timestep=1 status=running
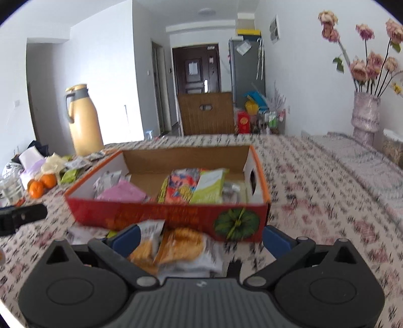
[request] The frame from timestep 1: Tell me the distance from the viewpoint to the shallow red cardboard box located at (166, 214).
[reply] 0.24 metres
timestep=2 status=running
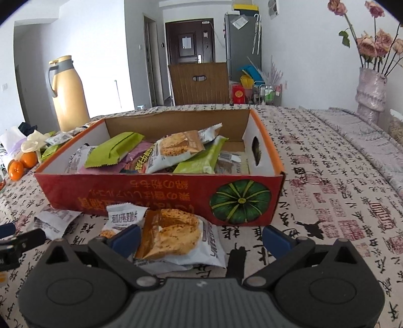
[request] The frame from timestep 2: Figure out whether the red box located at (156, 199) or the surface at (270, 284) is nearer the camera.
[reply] The surface at (270, 284)
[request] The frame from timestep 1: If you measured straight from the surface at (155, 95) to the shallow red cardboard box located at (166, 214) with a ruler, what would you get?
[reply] 3.57 metres
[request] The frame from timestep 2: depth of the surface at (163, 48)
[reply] 3.54 metres
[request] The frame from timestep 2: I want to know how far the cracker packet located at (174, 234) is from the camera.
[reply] 0.15 metres
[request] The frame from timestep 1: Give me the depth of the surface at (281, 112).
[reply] 1.91 metres
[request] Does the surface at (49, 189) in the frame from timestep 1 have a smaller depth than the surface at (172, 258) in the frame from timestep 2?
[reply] No
